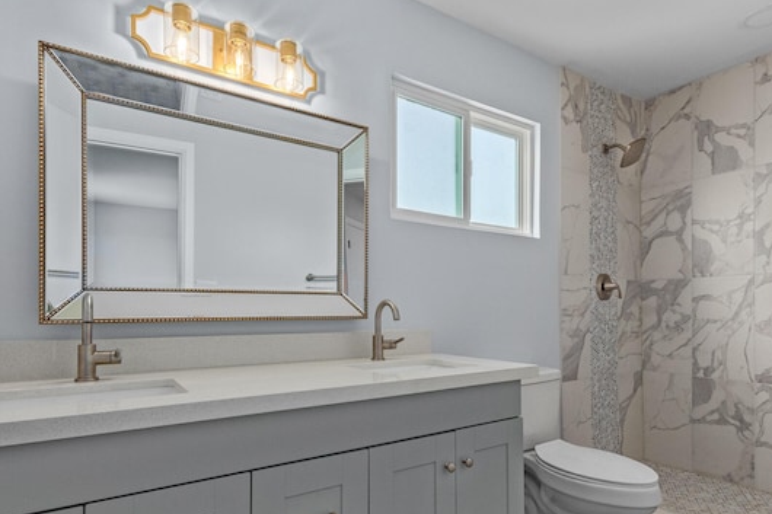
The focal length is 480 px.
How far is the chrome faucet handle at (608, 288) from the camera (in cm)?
286.7
